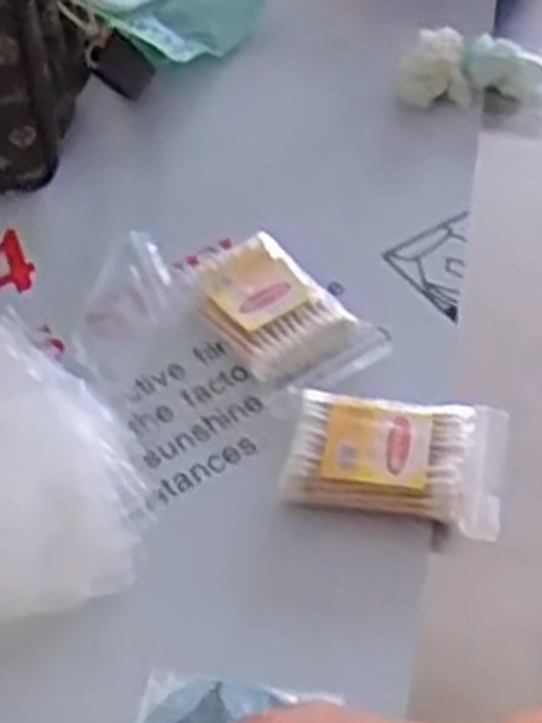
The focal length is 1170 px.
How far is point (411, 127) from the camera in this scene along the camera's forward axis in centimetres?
67.1

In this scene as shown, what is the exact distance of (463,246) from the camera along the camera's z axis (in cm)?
59.7

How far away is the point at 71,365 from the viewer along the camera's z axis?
0.534m

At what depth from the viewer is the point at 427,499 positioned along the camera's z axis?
472 millimetres

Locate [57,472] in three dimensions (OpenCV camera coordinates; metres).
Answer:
(-0.086, 0.045, 0.471)

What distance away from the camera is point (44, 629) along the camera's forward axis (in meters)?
0.447

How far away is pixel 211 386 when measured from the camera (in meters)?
0.535

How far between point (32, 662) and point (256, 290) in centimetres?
20.0

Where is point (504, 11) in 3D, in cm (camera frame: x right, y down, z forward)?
(16.3, -24.4, 81.0)

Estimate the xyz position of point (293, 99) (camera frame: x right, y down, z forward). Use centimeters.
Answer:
(1.3, -15.0, 66.8)

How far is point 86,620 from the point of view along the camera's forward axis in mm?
451

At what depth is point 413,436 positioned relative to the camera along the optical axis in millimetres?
485

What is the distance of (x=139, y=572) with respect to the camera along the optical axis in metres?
0.462

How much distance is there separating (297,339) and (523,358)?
0.109 meters
